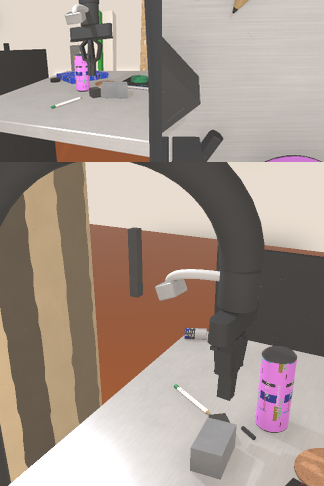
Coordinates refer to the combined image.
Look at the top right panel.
| Euclidean distance the spot at pixel column 243, row 142 to the spot at pixel column 185, row 118 (m) | 0.03 |
| the spot at pixel column 304, row 15 → the spot at pixel column 209, row 94 length (m) | 0.05 |
| the spot at pixel column 209, row 94 camera depth (m) | 0.23 |
| depth at the spot at pixel column 304, row 15 (m) | 0.22 |
| camera range to the spot at pixel column 185, row 118 (m) | 0.24 |
